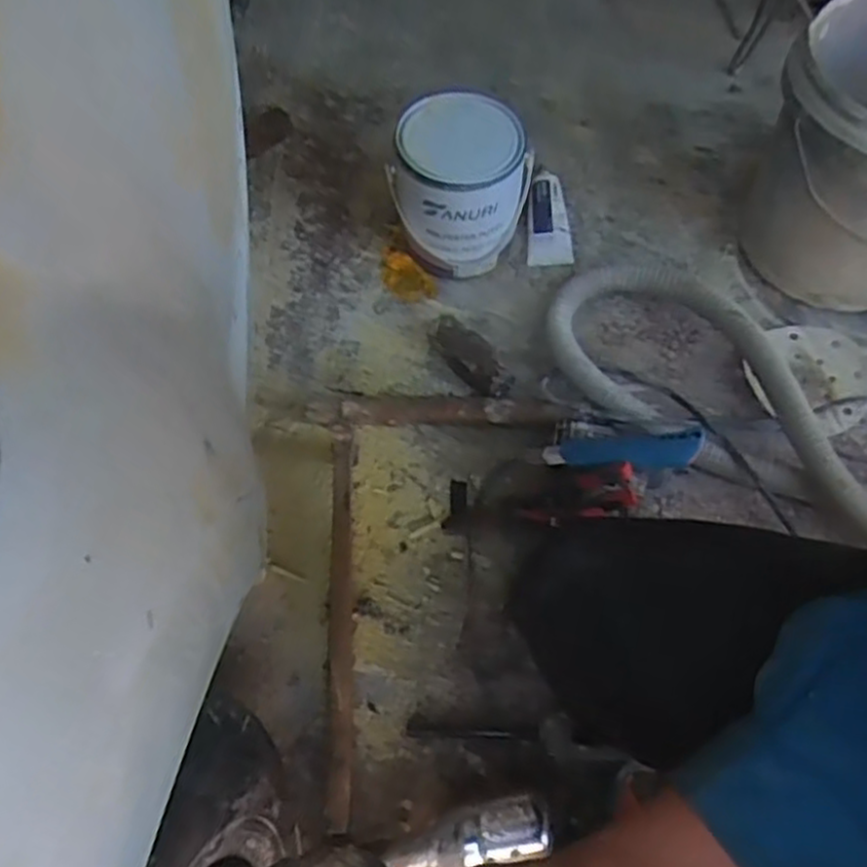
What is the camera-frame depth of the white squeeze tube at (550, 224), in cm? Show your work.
Opposite edges: (546, 171), (545, 267)
Real size across the view ≈ 12.5 cm
Size in pixels = √((546 − 545)² + (267 − 171)²) = 96 px
Focal length ≈ 770 px
Distance = focal length × real size ÷ size in pixels = 770 × 12.5 ÷ 96 = 100.3 cm
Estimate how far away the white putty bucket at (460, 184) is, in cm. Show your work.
Opposite edges: (460, 90), (460, 279)
Real size across the view ≈ 22.7 cm
Size in pixels = 279 − 90 = 189 px
Distance = focal length × real size ÷ size in pixels = 770 × 22.7 ÷ 189 = 92.5 cm
